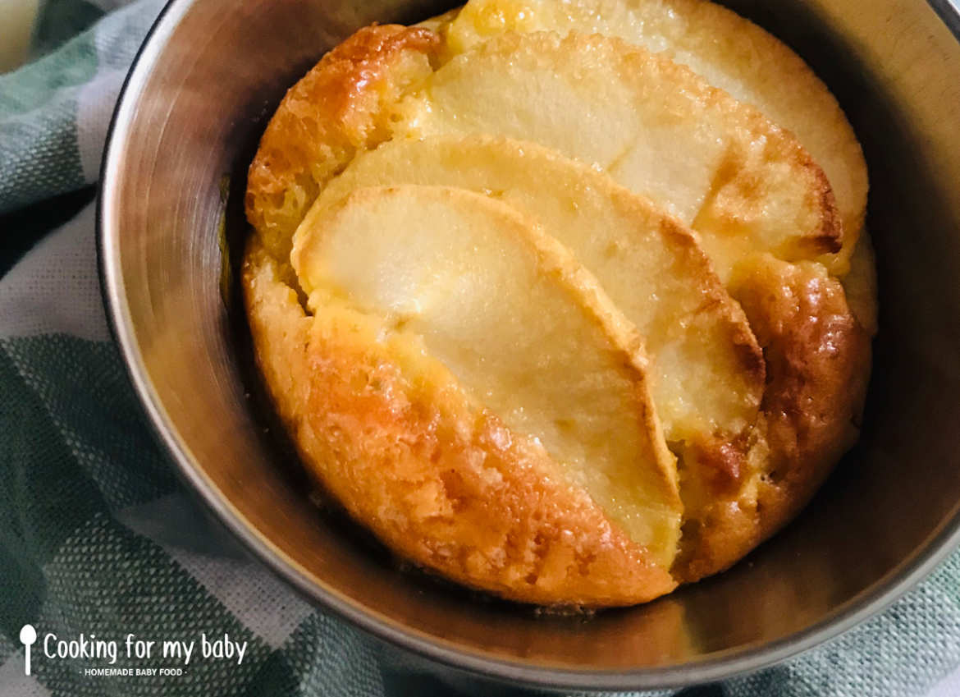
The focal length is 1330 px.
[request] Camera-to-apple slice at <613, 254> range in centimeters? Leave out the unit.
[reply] 17.8
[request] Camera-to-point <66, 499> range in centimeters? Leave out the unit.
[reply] 20.1
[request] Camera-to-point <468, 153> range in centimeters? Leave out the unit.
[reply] 18.3
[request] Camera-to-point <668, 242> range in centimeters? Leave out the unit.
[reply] 17.7
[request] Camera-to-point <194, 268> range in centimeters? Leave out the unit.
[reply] 19.6
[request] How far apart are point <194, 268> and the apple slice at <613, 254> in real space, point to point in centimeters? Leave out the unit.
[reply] 6.2
